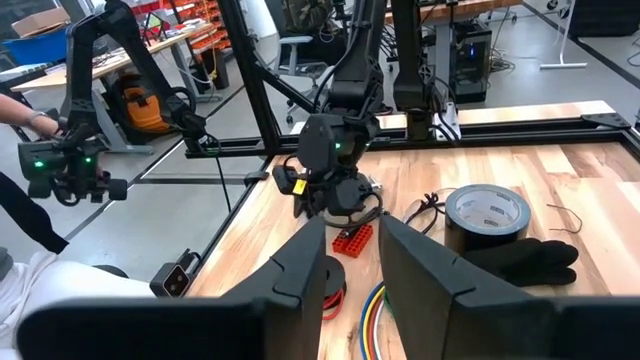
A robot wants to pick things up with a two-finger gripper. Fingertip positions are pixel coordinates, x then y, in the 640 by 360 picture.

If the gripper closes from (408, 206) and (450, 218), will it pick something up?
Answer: No

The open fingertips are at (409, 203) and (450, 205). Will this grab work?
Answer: Yes

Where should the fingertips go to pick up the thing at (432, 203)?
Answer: [[418, 213], [445, 207]]

